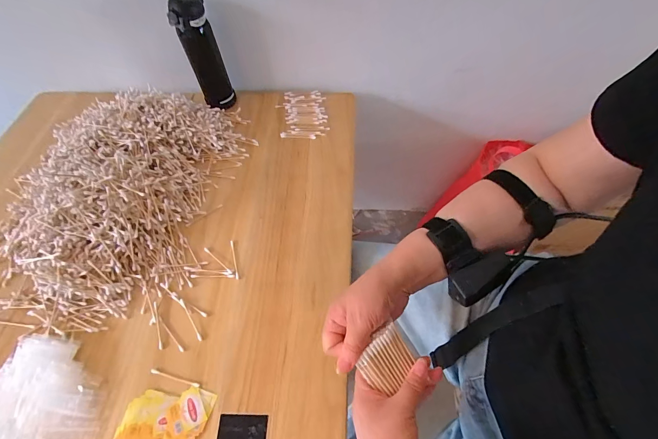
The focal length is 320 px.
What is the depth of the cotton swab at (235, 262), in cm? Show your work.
Endpoints: (232, 240), (237, 279)
True size ≈ 6.5 cm
Apparent size = sqrt((237 - 232)^2 + (279 - 240)^2) = 39 px
Depth = focal length * true size / apparent size = 320 * 6.5 / 39 = 53.3 cm
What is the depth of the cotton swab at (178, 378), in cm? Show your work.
Endpoints: (149, 370), (200, 386)
True size ≈ 7.2 cm
Apparent size = sqrt((200 - 149)^2 + (386 - 370)^2) = 53 px
Depth = focal length * true size / apparent size = 320 * 7.2 / 53 = 43.5 cm
